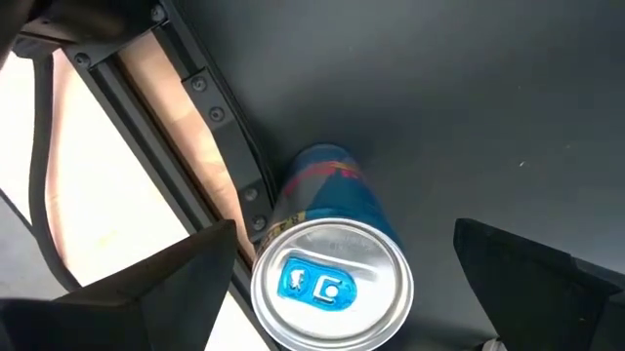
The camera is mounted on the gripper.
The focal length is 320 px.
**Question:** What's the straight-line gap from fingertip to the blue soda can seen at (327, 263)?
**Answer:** approx. 0.014 meters

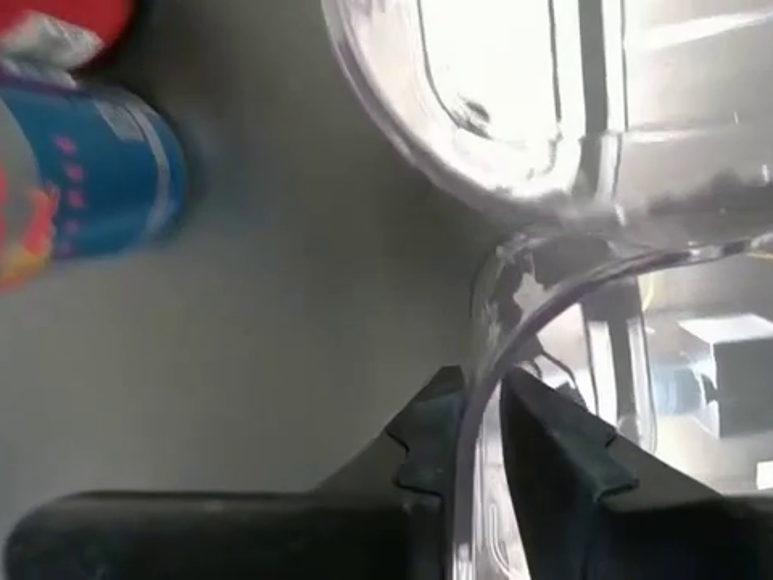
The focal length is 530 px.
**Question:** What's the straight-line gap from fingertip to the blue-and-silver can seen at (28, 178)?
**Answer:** approx. 0.100 meters

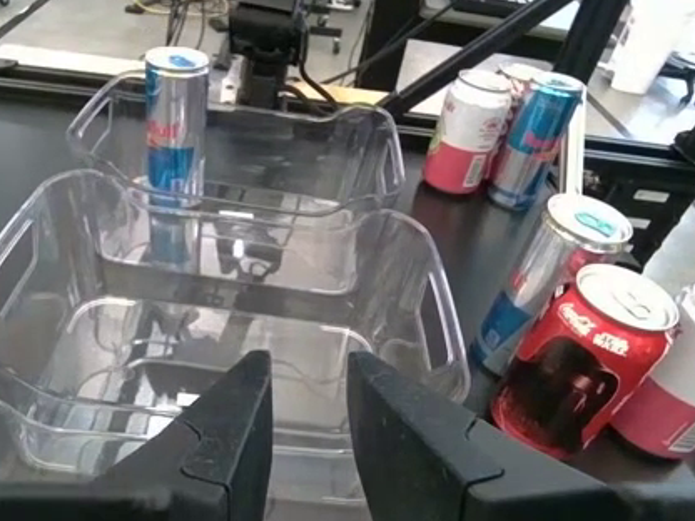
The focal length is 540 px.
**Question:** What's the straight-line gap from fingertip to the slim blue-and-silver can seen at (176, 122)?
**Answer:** approx. 0.393 meters

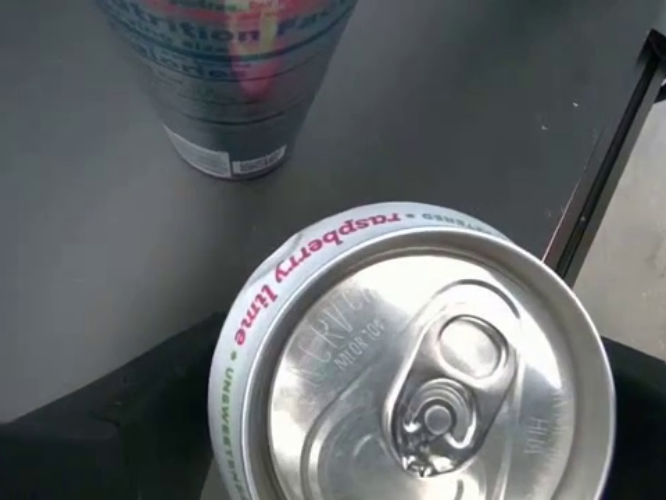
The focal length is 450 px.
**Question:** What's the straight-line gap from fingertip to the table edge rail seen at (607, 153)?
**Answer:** approx. 0.166 meters

